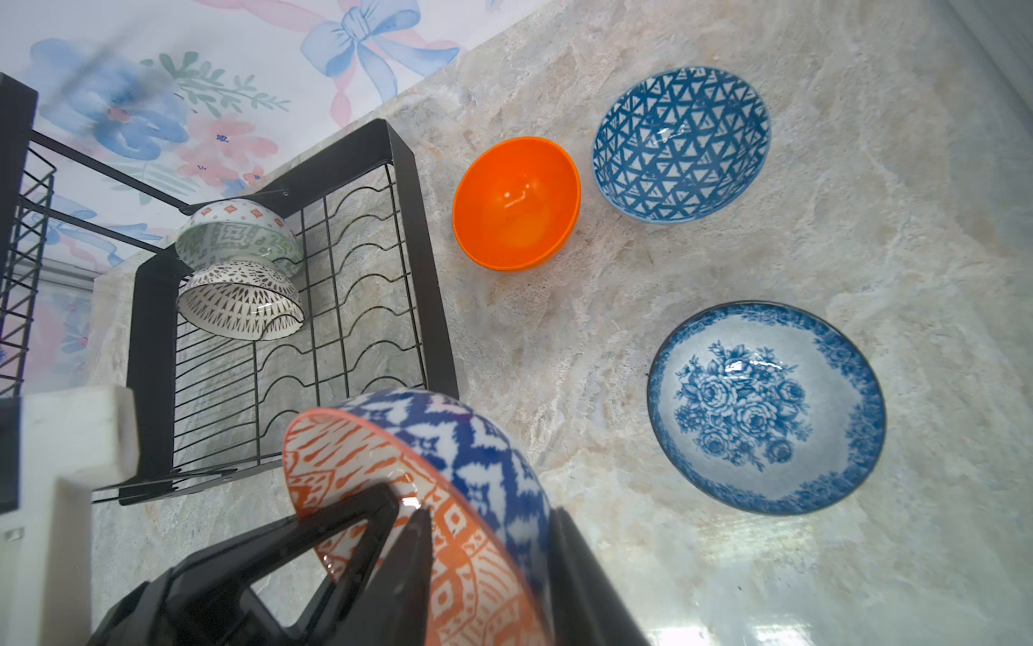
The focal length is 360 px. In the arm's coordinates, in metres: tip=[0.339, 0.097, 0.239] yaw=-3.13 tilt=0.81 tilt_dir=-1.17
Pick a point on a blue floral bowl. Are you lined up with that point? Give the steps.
Blue floral bowl: pixel (762, 395)
Spot straight below the gripper: (484, 530)
Error right in the image: about 0.125 m
Error up in the image: about 0.043 m
Image right, in the arm's axes = (cos(yaw), sin(yaw)) = (cos(-3.13), sin(-3.13)) = (-1.000, -0.012)
Image up, in the arm's axes = (-sin(yaw), cos(yaw)) = (0.012, -1.000)
Move = error right * image right + error up * image up = 0.125 * (-1.000, -0.012) + 0.043 * (0.012, -1.000) = (-0.124, -0.044) m
Target = tip + move = (0.339, 0.097) + (-0.124, -0.044) = (0.215, 0.053) m
Distance to move = sqrt((-0.124)^2 + (-0.044)^2) = 0.132 m
Lined up (within 0.02 m)? 0.132 >= 0.02, so no
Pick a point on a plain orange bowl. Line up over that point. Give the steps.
Plain orange bowl: pixel (518, 196)
Spot straight below the gripper: (484, 530)
Error right in the image: about -0.040 m (as if seen from straight overhead; perspective puts the point's pixel right of the landing spot)
Error up in the image: about 0.216 m
Image right, in the arm's axes = (cos(yaw), sin(yaw)) = (cos(-3.13), sin(-3.13)) = (-1.000, -0.012)
Image up, in the arm's axes = (-sin(yaw), cos(yaw)) = (0.012, -1.000)
Move = error right * image right + error up * image up = -0.040 * (-1.000, -0.012) + 0.216 * (0.012, -1.000) = (0.043, -0.216) m
Target = tip + move = (0.339, 0.097) + (0.043, -0.216) = (0.382, -0.119) m
Distance to move = sqrt(0.043^2 + (-0.216)^2) = 0.220 m
Lined up to begin with (within 0.02 m)? 0.220 >= 0.02, so no
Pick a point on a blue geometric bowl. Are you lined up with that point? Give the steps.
Blue geometric bowl: pixel (679, 149)
Spot straight below the gripper: (484, 530)
Error right in the image: about 0.098 m
Error up in the image: about 0.236 m
Image right, in the arm's axes = (cos(yaw), sin(yaw)) = (cos(-3.13), sin(-3.13)) = (-1.000, -0.012)
Image up, in the arm's axes = (-sin(yaw), cos(yaw)) = (0.012, -1.000)
Move = error right * image right + error up * image up = 0.098 * (-1.000, -0.012) + 0.236 * (0.012, -1.000) = (-0.095, -0.237) m
Target = tip + move = (0.339, 0.097) + (-0.095, -0.237) = (0.244, -0.140) m
Distance to move = sqrt((-0.095)^2 + (-0.237)^2) = 0.255 m
Lined up (within 0.02 m)? 0.255 >= 0.02, so no
